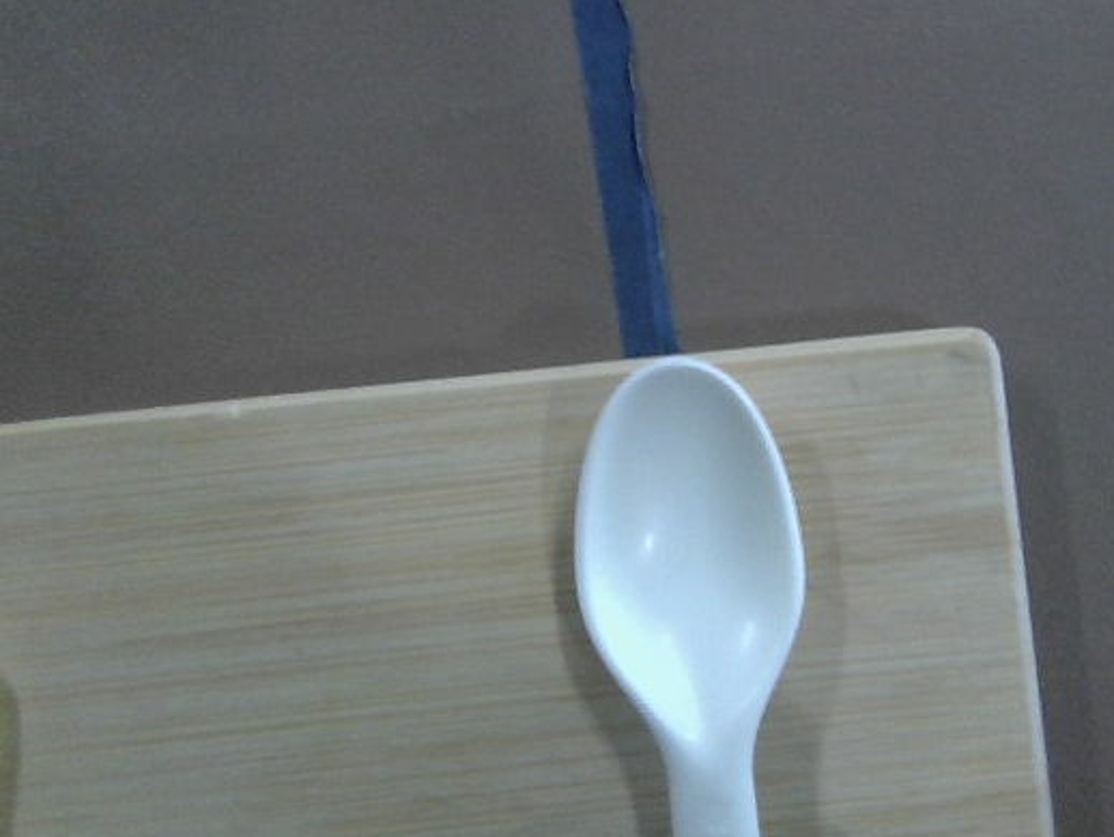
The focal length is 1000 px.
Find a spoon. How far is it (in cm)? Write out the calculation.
Pixel: (689, 538)
Edges: (586, 622), (798, 622)
Size in the image = 798 - 586 = 212 px
Actual size ≈ 3.1 cm
Distance = focal length * actual size / size in the image = 1000 * 3.1 / 212 = 14.6 cm
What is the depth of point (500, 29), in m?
0.173
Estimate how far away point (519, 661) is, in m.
0.153
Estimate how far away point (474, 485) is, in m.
0.155
